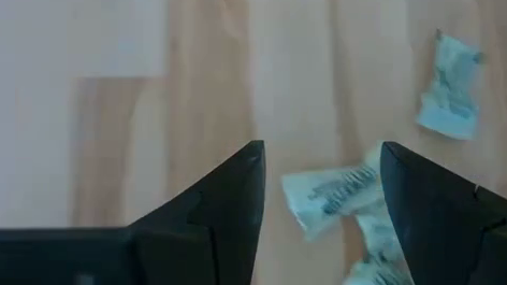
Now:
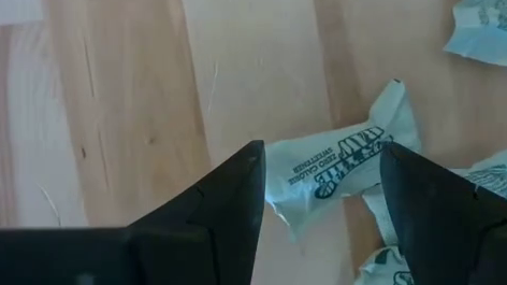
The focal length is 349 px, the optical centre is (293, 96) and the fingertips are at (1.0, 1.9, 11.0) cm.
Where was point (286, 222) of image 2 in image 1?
[304, 227]
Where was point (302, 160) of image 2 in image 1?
[318, 184]
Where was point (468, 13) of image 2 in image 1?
[431, 99]
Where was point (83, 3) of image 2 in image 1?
[189, 68]
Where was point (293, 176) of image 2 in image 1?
[311, 194]
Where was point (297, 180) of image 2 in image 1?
[313, 197]
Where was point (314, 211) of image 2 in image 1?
[324, 221]
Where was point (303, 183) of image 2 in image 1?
[317, 200]
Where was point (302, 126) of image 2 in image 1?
[319, 163]
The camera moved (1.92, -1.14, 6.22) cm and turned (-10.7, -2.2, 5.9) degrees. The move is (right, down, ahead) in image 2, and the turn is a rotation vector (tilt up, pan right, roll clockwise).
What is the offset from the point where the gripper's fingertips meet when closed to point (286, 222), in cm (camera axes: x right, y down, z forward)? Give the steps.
Match in image 1: (304, 227)
Lens distortion: small
With the camera's turn undone = (304, 227) rotated by (10.7, 2.2, -5.9) degrees = (326, 155)
Disparity in y = 155 - 222 = -67 px
Pixels from centre = 155 - 96 = 59 px
Depth = (focal length * move down - pixels from centre * move ahead) / disparity = (349 * (-1.14) - 59 * 6.22) / (-67) = (-397.86 - 366.98) / (-67) = -764.84 / (-67) = 11.4 cm
Right of the camera = (x - centre x) * depth / focal length = (286 - 293) * 11.4 / 349 = -0.2 cm
Down from the camera = (y - centre y) * depth / focal length = (222 - 96) * 11.4 / 349 = 4.1 cm
Offset = (right, down, depth) - fingertips = (-0.2, 4.1, 11.4) - (1.0, 1.9, 11.0) = (-1.2, 2.2, 0.4) cm
Would closing now pinch that exact spot? no
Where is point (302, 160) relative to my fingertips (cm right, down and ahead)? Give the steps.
Match in image 1: (318, 184)
Lens distortion: small
With the camera's turn undone = (318, 184) rotated by (10.7, 2.2, -5.9) degrees = (336, 114)
Disparity in y = 114 - 160 = -46 px
Pixels from centre = 114 - 96 = 18 px
Depth = (focal length * move down - pixels from centre * move ahead) / disparity = (349 * (-1.14) - 18 * 6.22) / (-46) = (-397.86 - 111.96) / (-46) = -509.82 / (-46) = 11.1 cm
Right of the camera = (x - centre x) * depth / focal length = (302 - 293) * 11.1 / 349 = 0.3 cm
Down from the camera = (y - centre y) * depth / focal length = (160 - 96) * 11.1 / 349 = 2.0 cm
Offset = (right, down, depth) - fingertips = (0.3, 2.0, 11.1) - (1.0, 1.9, 11.0) = (-0.7, 0.1, 0.1) cm
Would closing now pinch that exact spot? yes
